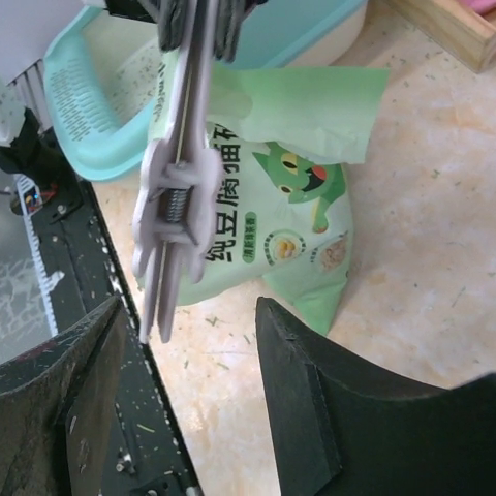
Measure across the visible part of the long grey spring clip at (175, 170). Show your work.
True size ≈ 2.4 cm
Opposite edges: (141, 165), (221, 177)
Size in pixels = √((221 - 141)² + (177 - 165)²) = 81 px
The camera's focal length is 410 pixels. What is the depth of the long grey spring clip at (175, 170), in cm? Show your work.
Distance from the camera = focal length × true size / size in pixels = 410 × 2.4 / 81 = 12.1 cm
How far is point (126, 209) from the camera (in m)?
0.612
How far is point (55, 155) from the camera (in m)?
0.668
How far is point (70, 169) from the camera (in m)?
0.678
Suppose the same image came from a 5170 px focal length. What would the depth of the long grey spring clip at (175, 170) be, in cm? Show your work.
Distance from the camera = focal length × true size / size in pixels = 5170 × 2.4 / 81 = 153.2 cm
